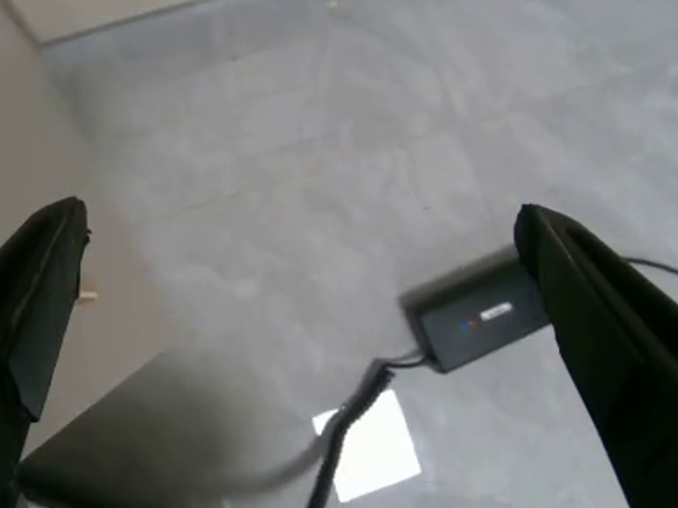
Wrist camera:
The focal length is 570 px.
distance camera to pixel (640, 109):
85.0 cm
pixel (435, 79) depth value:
80.1 cm
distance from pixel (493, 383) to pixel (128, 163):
56.5 cm
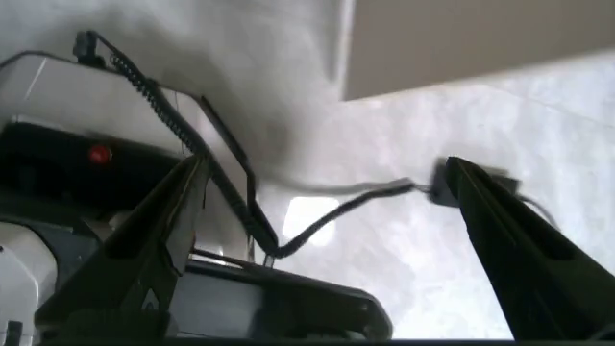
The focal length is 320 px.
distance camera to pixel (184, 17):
65.1 cm
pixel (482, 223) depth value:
10.9 cm
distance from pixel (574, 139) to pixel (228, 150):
83.5 cm
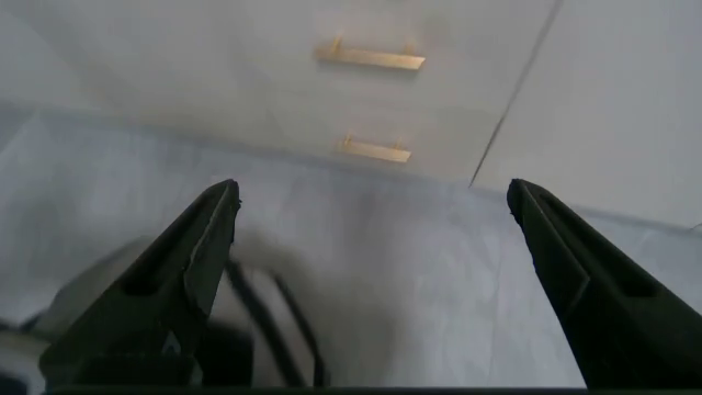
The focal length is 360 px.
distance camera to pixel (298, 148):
78.1 cm
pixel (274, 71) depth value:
56.0 cm
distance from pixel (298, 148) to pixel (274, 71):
23.9 cm
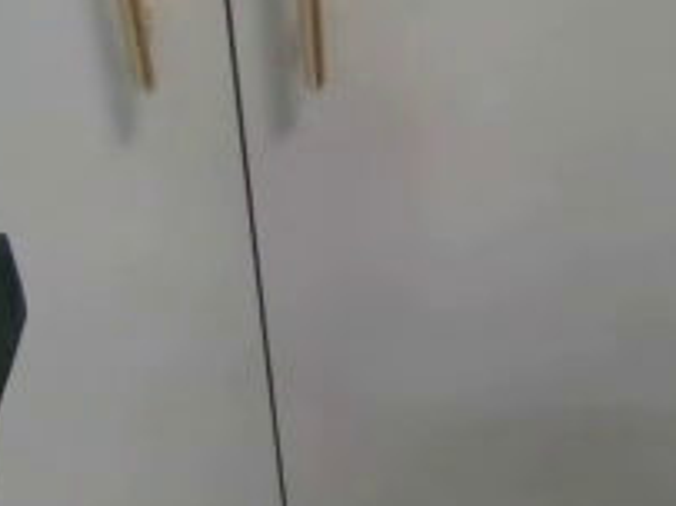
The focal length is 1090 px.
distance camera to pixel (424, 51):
51.6 cm
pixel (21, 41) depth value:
51.4 cm
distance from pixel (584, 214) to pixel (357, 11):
17.0 cm
